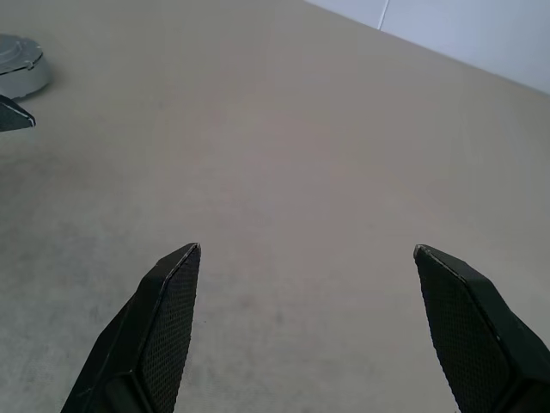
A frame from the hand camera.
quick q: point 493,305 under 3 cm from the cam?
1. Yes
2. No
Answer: 2
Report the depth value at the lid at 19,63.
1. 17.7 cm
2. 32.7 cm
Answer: 2
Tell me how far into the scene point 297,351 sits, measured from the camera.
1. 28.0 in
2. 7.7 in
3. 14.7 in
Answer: 2
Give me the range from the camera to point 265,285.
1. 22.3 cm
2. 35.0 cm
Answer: 1
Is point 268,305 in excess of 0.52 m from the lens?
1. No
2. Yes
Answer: 1
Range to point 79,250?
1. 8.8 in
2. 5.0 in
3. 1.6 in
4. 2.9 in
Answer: 1
